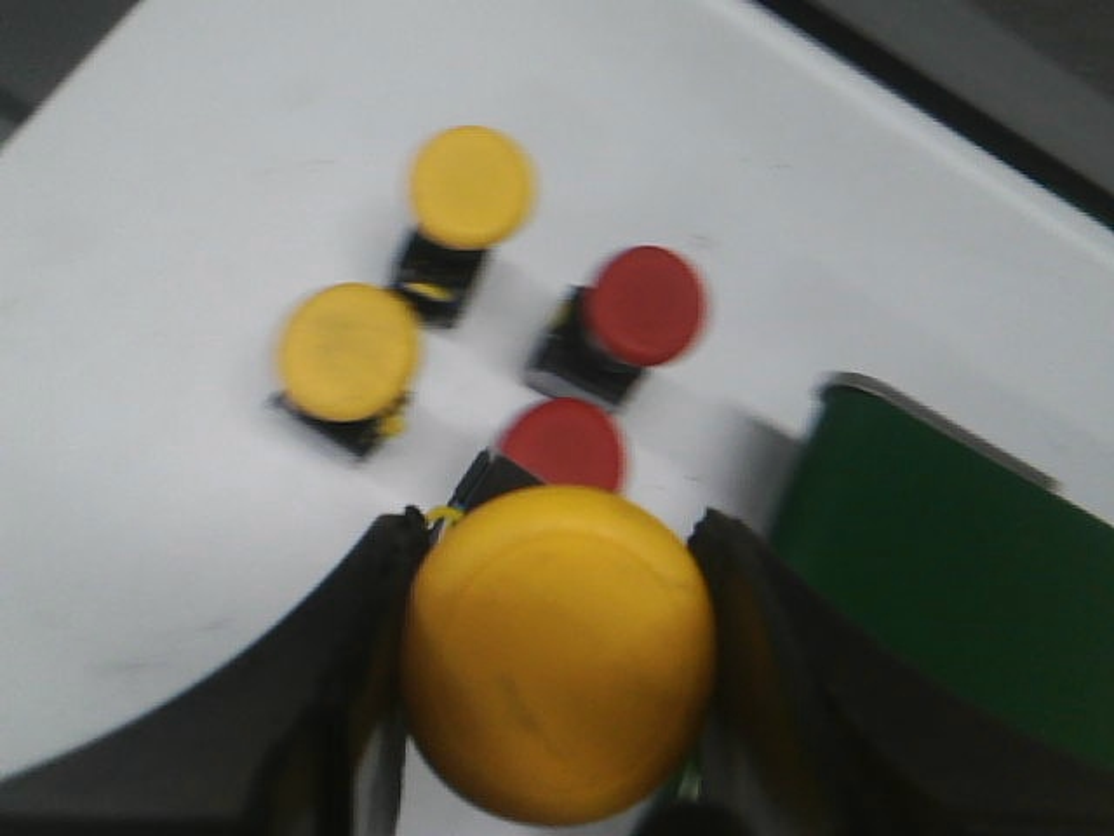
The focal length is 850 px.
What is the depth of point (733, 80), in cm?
37.5
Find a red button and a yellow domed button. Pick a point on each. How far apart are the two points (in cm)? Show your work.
Red button: at (563, 439), depth ≈ 23.5 cm
Yellow domed button: at (350, 338), depth ≈ 22.7 cm
Difference across the image ≈ 6.3 cm
Depth difference = 23.5 - 22.7 = 0.8 cm
Straight-line distance = √(difference across the image² + depth difference²) = √(6.3² + 0.8²) = 6.4 cm
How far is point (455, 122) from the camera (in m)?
0.34
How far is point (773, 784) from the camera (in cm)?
8.6
